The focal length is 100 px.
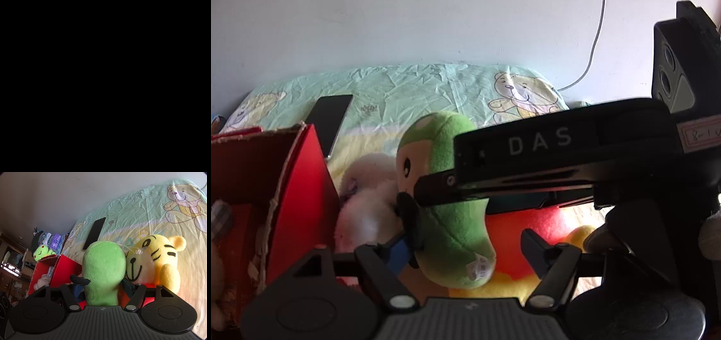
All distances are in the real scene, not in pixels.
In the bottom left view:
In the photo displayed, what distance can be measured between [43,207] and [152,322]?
33.60 inches

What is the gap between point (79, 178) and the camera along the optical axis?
36.0 centimetres

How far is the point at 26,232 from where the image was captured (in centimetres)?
103.7

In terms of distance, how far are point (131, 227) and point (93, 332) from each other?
0.295 m

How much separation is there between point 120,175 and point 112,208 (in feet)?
0.573

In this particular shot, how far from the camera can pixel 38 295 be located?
6.6cm

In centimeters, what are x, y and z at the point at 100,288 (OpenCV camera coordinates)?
(-0.5, 4.3, 12.1)

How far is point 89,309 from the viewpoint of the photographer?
0.055 meters

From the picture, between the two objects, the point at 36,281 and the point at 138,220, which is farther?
the point at 36,281

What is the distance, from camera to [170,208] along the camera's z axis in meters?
0.212

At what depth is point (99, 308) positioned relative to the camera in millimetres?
57

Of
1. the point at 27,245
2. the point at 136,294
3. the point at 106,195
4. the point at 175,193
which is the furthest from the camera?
the point at 27,245

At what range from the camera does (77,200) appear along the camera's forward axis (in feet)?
1.647

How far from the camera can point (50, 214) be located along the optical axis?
2.162 ft

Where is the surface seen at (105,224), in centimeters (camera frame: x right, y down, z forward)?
(0.7, -13.3, 39.0)

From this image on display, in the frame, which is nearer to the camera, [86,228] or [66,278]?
[66,278]

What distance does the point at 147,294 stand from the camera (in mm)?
81

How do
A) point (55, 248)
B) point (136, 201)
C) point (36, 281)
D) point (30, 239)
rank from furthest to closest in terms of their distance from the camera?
point (30, 239)
point (55, 248)
point (36, 281)
point (136, 201)

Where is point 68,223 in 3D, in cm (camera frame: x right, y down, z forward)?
(-29.7, -26.9, 73.2)

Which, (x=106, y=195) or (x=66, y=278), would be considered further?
(x=106, y=195)

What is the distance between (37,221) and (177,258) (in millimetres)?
1103

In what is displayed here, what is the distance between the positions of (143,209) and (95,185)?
28.7 cm

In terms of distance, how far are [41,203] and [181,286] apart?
879 millimetres
